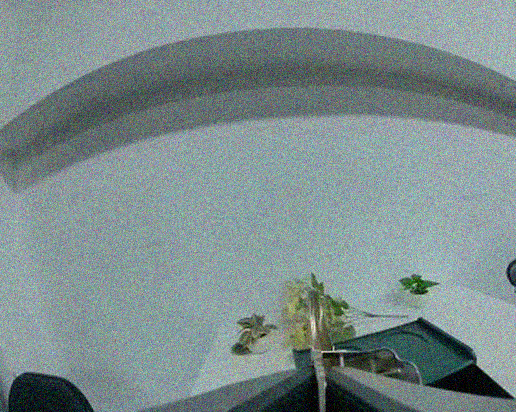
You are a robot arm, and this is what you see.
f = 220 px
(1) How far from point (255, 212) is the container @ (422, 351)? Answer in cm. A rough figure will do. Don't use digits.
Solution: forty-eight centimetres
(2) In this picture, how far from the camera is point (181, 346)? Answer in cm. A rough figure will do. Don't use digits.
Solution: fifty-six centimetres
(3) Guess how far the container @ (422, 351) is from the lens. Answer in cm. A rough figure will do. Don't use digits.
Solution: twenty-one centimetres
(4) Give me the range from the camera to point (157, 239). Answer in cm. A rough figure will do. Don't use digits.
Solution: fifty-nine centimetres
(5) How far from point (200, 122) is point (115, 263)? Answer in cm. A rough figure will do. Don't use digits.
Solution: forty-five centimetres
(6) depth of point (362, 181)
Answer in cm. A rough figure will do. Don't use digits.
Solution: fifty-seven centimetres
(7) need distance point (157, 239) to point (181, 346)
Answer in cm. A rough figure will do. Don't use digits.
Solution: thirty-one centimetres
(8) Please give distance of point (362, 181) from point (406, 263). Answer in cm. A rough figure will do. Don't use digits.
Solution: twenty-eight centimetres
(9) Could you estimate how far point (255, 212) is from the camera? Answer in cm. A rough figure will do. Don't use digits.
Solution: fifty-eight centimetres
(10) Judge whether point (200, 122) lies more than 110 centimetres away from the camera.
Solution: no
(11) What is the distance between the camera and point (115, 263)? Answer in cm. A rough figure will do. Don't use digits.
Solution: fifty-nine centimetres
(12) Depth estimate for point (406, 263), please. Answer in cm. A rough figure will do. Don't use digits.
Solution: fifty-four centimetres
